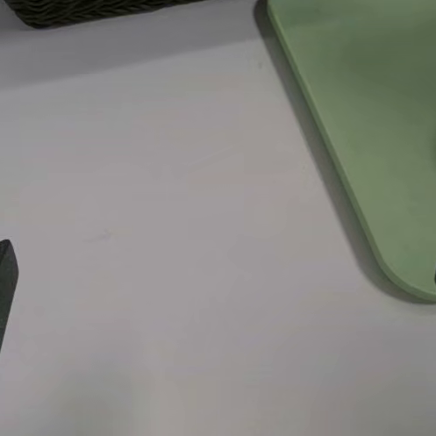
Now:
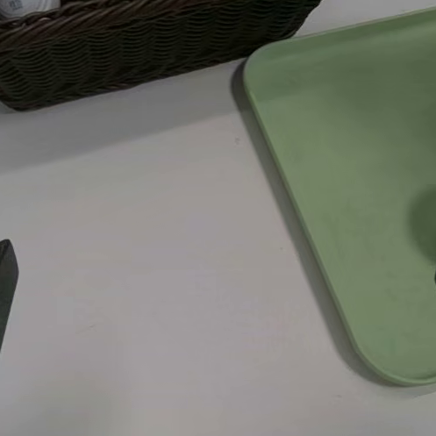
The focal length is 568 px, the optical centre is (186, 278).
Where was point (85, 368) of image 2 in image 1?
[101, 276]
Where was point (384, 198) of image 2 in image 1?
[410, 124]
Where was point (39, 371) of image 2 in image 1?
[53, 278]
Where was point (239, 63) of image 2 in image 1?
out of view
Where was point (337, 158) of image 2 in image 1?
[362, 84]
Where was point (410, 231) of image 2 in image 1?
out of view
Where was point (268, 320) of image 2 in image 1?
[290, 236]
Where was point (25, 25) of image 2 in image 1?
out of view
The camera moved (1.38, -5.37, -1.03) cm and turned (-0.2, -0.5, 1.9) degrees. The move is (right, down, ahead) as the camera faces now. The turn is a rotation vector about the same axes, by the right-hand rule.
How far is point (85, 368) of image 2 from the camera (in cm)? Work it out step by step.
In image 1: (101, 276)
Lens distortion: small
Without the rotation = (101, 276) rotated by (0.2, 0.5, -1.9) degrees = (106, 277)
Parallax in y = 277 - 368 = -91 px
Pixels from centre = 277 - 278 = -1 px
Depth = (focal length · move down - pixels from centre · move ahead) / parallax = (568 · (-5.37) - (-1) · (-1.03)) / (-91) = (-3050.16 - 1.03) / (-91) = -3051.19 / (-91) = 33.5 cm
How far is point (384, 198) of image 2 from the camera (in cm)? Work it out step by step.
In image 1: (410, 124)
Lens distortion: small
Without the rotation = (410, 124) rotated by (0.2, 0.5, -1.9) degrees = (411, 114)
Parallax in y = 114 - 198 = -84 px
Pixels from centre = 114 - 278 = -164 px
Depth = (focal length · move down - pixels from centre · move ahead) / parallax = (568 · (-5.37) - (-164) · (-1.03)) / (-84) = (-3050.16 - 168.92) / (-84) = -3219.08 / (-84) = 38.3 cm
